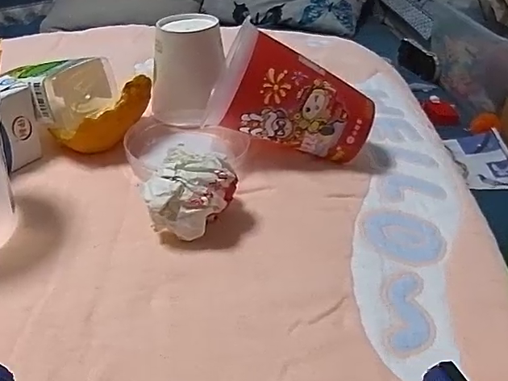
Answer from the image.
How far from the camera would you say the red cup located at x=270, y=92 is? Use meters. About 0.329 m
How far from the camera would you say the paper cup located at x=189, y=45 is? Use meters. About 0.377 m
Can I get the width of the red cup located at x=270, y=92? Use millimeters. About 65 mm
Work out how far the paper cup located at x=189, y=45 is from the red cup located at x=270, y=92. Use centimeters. About 9.2 cm
